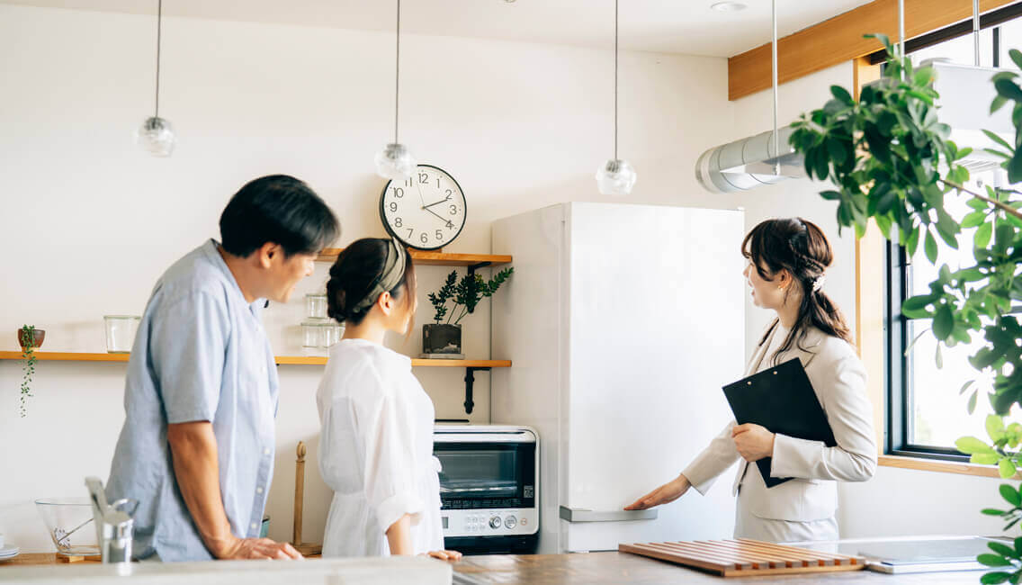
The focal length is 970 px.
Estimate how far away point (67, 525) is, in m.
2.846
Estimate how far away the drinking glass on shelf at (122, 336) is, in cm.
329.7
